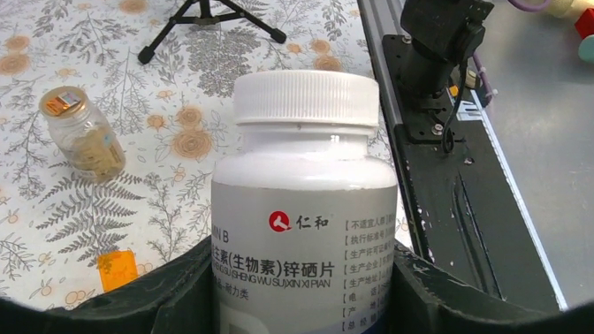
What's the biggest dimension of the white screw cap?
My estimate is 3.6 centimetres.

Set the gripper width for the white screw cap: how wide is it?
Approximately 1.2 centimetres.

